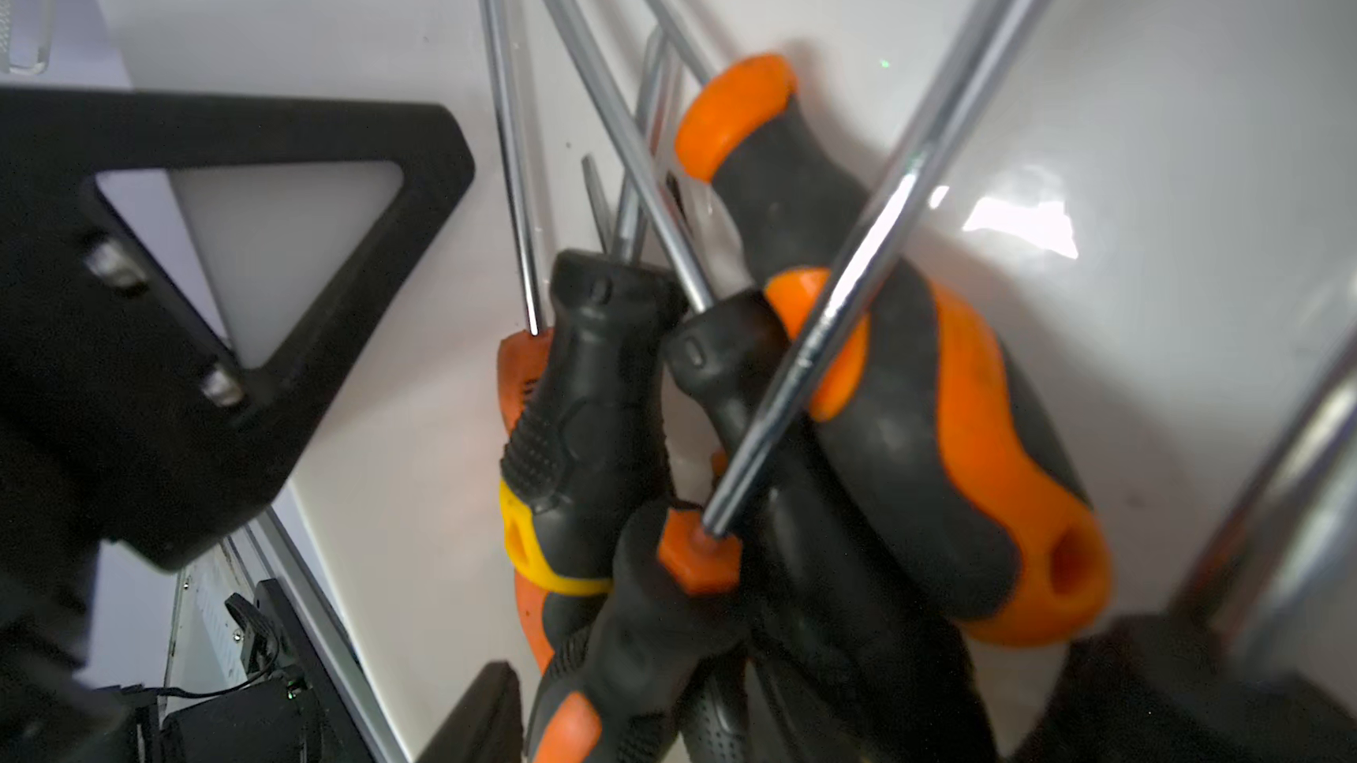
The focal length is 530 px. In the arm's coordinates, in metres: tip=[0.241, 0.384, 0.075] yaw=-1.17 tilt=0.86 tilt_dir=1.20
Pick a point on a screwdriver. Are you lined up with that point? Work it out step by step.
Screwdriver: pixel (936, 433)
Where the gripper would land if lowered straight down: (634, 692)
Gap right in the image ≈ 0.050 m
Gap up in the image ≈ 0.043 m
Image right, in the arm's axes = (cos(yaw), sin(yaw)) = (cos(-1.17), sin(-1.17)) = (0.390, -0.921)
Image up, in the arm's axes = (-sin(yaw), cos(yaw)) = (0.921, 0.390)
Move = gap right * image right + gap up * image up = 0.050 * (0.390, -0.921) + 0.043 * (0.921, 0.390) = (0.059, -0.029) m
Target = tip + move = (0.241, 0.384) + (0.059, -0.029) = (0.300, 0.355) m
Length of the move = sqrt(0.059^2 + (-0.029)^2) = 0.066 m
Lined up (within 0.02 m)? 0.066 >= 0.02, so no
